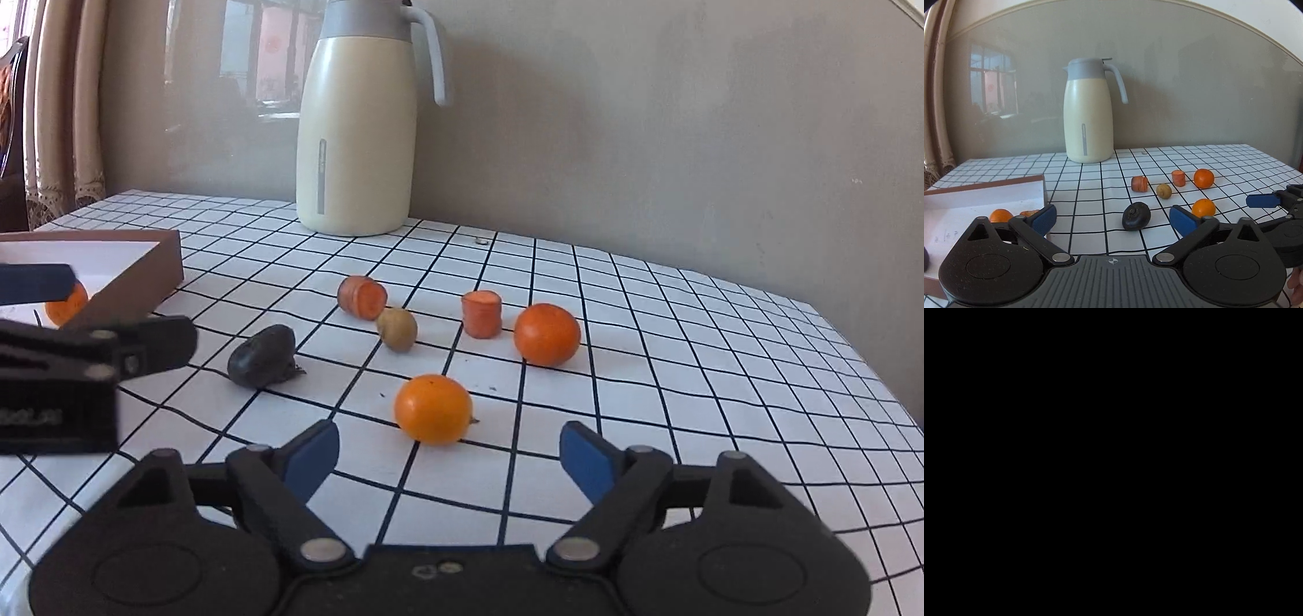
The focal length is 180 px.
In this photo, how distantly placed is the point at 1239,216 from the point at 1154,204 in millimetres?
152

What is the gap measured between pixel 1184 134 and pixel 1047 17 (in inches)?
25.06

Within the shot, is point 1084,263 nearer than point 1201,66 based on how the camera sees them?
Yes

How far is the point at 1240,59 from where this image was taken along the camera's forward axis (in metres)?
0.50

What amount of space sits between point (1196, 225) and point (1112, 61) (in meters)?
0.54

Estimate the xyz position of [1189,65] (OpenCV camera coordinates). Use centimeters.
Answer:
(26.4, -34.1, 50.7)

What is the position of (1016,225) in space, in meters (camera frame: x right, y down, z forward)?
(-0.052, 0.033, 0.081)

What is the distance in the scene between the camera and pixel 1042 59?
1.530ft

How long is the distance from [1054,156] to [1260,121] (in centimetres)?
88.6

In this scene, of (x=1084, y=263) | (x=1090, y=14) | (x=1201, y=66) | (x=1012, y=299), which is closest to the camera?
(x=1012, y=299)

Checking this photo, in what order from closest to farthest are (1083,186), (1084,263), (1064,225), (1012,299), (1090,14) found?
(1012,299), (1084,263), (1064,225), (1083,186), (1090,14)

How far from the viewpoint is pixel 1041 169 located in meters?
0.43

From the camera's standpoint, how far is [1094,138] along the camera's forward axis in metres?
0.43

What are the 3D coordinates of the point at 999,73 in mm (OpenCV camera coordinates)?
(-396, -314, 459)

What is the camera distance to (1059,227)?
239 millimetres

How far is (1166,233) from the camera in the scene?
0.724 ft

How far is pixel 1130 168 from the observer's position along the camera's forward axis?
1.410ft

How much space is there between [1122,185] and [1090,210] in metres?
0.10

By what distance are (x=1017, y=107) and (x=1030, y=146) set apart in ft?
0.48

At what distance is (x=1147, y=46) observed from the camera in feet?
1.57

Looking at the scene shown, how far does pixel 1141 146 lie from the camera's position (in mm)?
594

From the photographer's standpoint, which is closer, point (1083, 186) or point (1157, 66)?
point (1083, 186)

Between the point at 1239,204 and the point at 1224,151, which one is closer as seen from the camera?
the point at 1239,204
